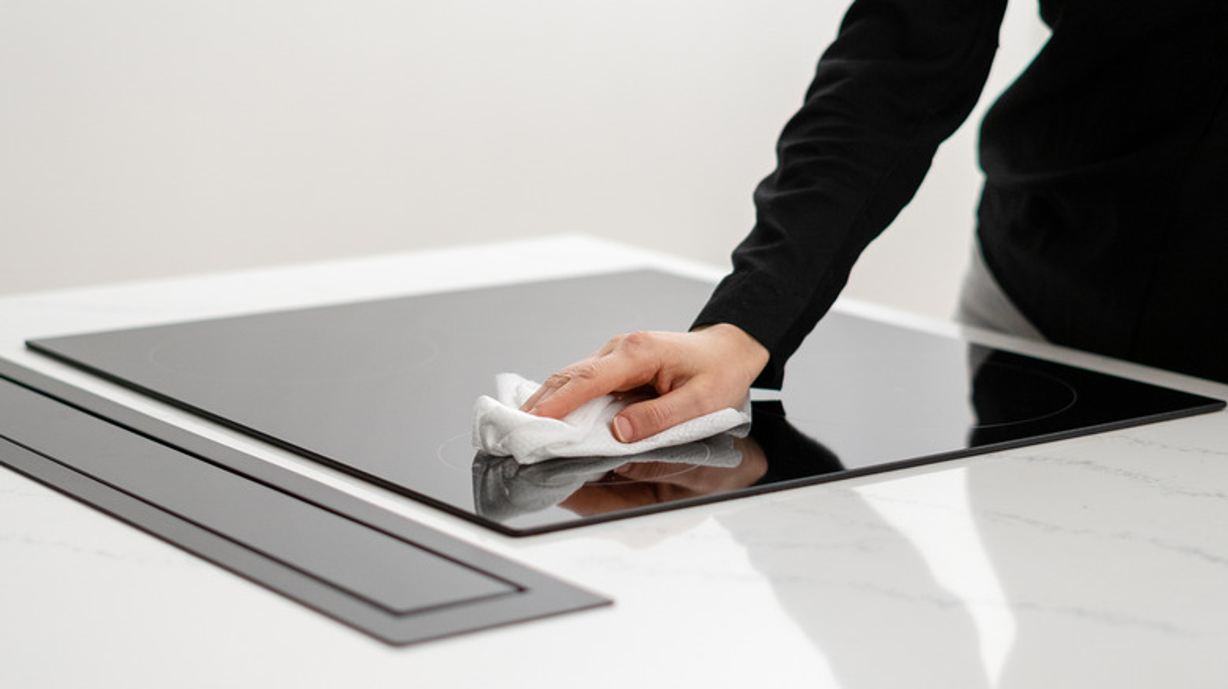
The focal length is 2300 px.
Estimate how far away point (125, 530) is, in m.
1.315
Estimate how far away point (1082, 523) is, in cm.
135.0
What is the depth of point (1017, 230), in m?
1.906
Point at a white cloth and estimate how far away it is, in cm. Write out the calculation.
Position in the image: (580, 427)
Edges: (476, 423), (747, 430)
Span in the image = sqrt((747 - 476)^2 + (430 - 423)^2) = 271 px
Physical span: about 16.9 cm
Depth = focal length * physical span / span in the image = 2300 * 16.9 / 271 = 143.4 cm
